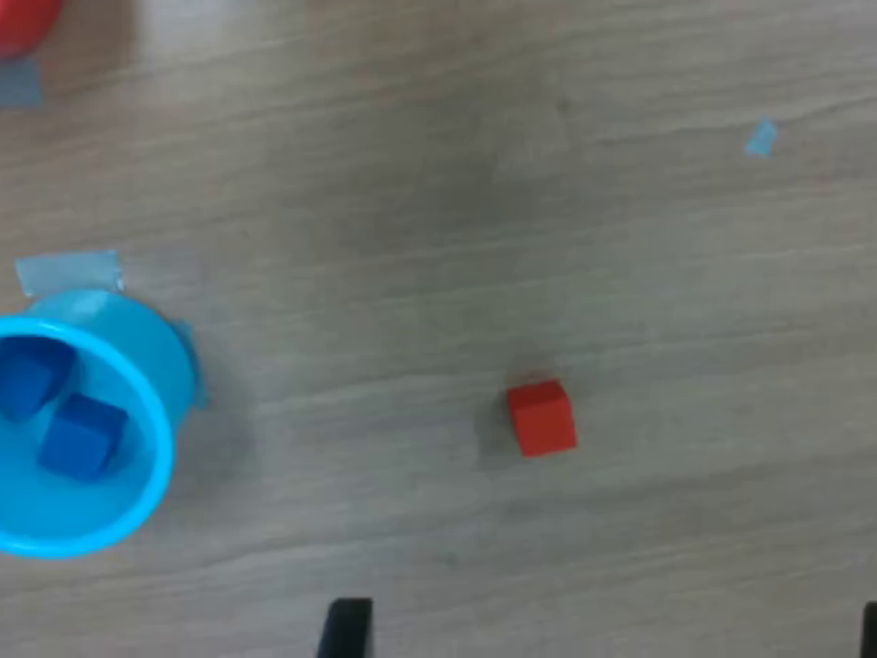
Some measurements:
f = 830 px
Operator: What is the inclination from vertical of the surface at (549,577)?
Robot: 90°
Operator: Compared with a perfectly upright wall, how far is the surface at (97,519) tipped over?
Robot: 0°
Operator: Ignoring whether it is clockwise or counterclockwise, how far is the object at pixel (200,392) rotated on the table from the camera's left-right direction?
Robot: 81°
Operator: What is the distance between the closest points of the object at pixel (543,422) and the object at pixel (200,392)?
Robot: 13.9 centimeters
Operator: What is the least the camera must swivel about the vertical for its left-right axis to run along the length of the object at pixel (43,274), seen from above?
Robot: 2°
